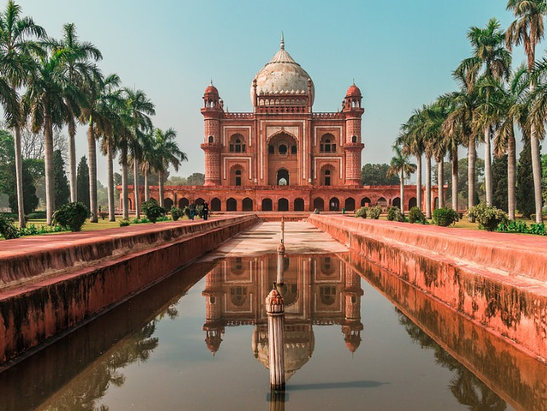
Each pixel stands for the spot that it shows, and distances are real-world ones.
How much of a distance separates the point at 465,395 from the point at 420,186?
3440cm

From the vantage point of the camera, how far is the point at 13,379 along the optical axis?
14.7ft

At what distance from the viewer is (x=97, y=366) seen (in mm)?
5039

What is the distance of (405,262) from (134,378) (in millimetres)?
7334

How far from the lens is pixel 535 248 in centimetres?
693

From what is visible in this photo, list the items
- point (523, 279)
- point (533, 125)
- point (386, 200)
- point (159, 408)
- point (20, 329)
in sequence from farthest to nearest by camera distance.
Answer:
1. point (386, 200)
2. point (533, 125)
3. point (523, 279)
4. point (20, 329)
5. point (159, 408)

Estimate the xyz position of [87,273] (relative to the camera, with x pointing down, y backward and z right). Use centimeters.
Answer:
(105, -700, -286)

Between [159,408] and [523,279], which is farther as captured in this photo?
[523,279]

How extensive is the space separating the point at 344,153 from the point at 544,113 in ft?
136

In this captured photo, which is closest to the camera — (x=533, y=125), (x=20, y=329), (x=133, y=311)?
(x=20, y=329)

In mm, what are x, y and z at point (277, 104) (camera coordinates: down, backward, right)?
(-13614, -61093, 548)

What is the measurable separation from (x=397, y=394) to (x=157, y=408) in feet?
7.20

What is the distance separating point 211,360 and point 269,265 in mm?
7345

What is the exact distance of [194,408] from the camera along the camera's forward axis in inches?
156

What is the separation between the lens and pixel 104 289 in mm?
7633

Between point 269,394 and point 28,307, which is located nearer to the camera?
point 269,394

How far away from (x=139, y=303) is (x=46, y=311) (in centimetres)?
261

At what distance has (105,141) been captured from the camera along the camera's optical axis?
29429mm

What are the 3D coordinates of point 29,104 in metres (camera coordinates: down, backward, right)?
(-4.86, -21.82, -11.69)

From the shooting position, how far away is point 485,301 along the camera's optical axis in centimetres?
636

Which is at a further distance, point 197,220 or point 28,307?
point 197,220

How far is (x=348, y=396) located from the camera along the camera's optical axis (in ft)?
13.6

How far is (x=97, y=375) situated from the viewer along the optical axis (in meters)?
4.81
